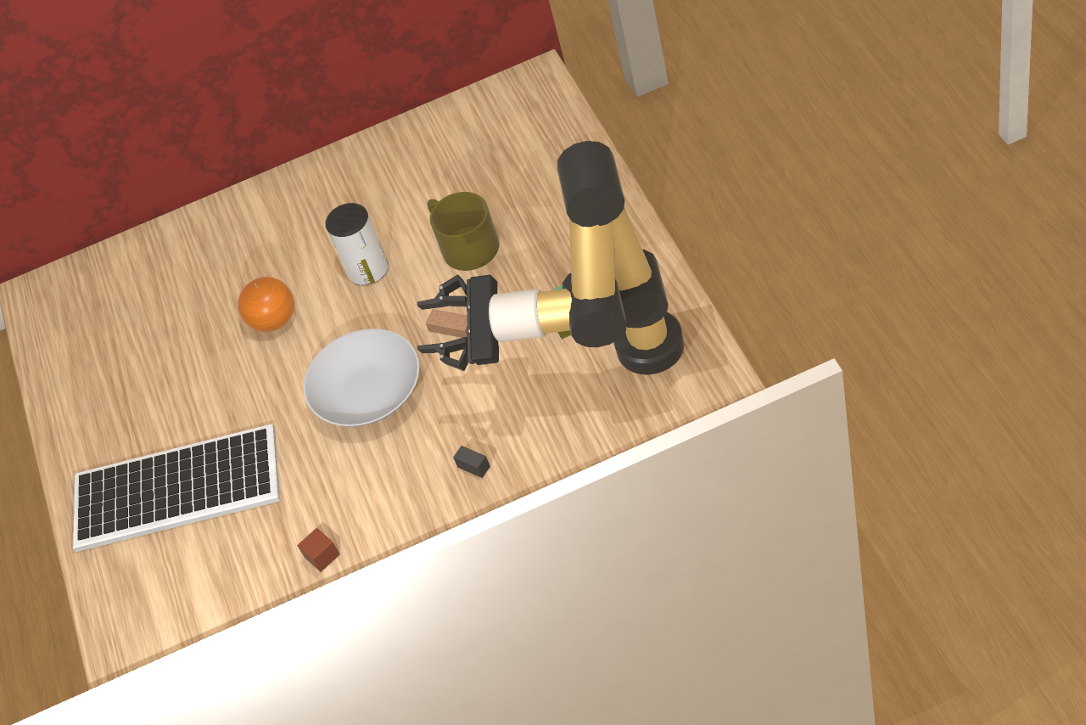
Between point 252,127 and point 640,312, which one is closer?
point 640,312

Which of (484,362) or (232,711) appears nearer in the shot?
(232,711)

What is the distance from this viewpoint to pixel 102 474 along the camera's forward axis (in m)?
2.401

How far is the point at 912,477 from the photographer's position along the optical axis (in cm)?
320.5

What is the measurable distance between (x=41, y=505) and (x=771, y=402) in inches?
86.22

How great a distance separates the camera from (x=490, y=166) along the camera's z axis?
2.640m

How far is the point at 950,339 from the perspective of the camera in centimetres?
337.9

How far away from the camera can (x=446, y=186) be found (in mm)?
2634

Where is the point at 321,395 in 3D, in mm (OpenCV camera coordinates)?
(-321, 47, 2407)

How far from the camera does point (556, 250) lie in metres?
2.508

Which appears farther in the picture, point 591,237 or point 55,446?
point 55,446

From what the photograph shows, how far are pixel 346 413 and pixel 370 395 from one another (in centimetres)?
4.4

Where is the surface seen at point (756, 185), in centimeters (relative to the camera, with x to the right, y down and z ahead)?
(47.9, -39.7, 373.1)

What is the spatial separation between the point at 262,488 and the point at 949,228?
71.47 inches

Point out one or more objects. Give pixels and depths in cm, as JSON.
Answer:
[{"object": "keyboard", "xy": [175, 487], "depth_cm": 235.9}, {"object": "mug", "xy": [463, 230], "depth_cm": 256.4}]

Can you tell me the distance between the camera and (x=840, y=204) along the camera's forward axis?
365.0cm

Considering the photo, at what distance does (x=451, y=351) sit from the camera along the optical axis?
223.5 cm

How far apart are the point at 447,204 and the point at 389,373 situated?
0.929 ft
